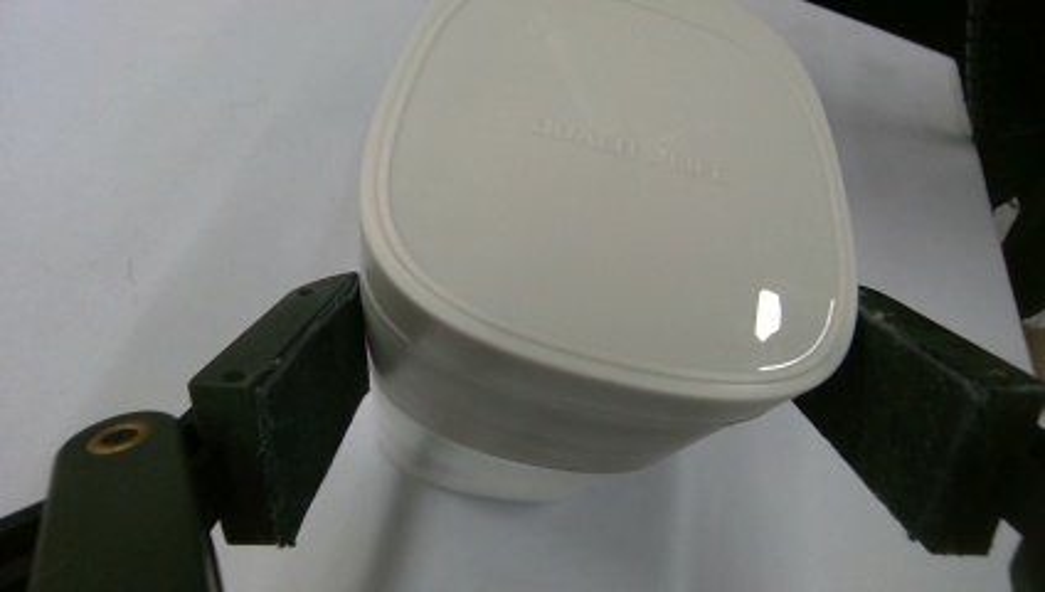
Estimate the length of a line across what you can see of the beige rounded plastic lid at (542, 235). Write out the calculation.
True size: about 7.0 cm
Opposite edges: (365, 235), (849, 235)
Size in the image = 849 - 365 = 484 px
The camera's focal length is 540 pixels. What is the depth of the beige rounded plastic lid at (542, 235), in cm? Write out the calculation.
Depth = focal length * true size / size in the image = 540 * 7.0 / 484 = 7.8 cm
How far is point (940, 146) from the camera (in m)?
0.29
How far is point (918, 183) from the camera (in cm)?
27.0
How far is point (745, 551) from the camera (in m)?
0.17
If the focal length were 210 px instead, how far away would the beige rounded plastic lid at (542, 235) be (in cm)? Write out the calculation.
Depth = focal length * true size / size in the image = 210 * 7.0 / 484 = 3.0 cm
